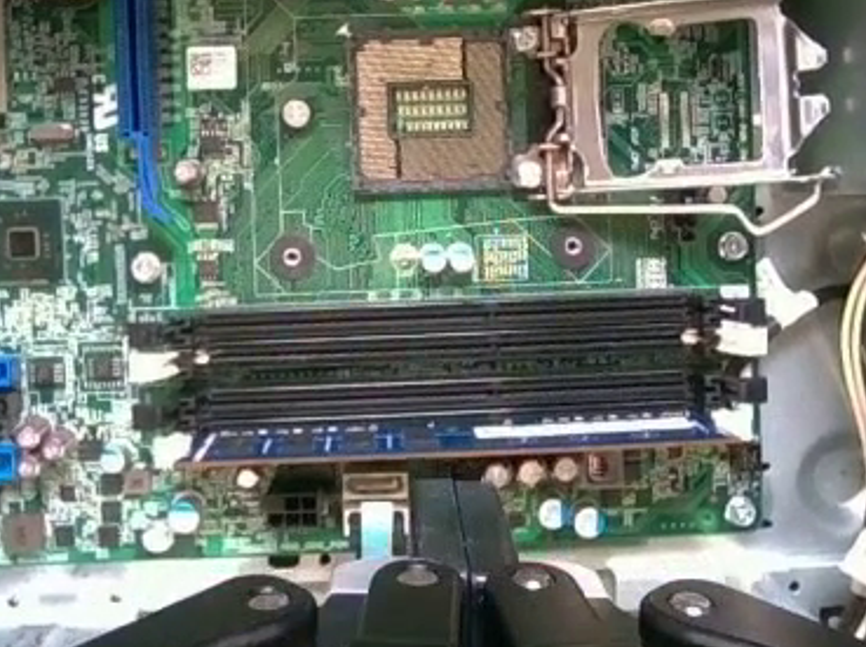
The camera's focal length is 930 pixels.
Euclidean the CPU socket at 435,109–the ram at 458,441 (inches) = 3.4
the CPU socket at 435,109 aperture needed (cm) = 4.0
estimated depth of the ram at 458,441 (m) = 0.228
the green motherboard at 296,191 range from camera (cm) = 24.7
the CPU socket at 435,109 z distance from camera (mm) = 246
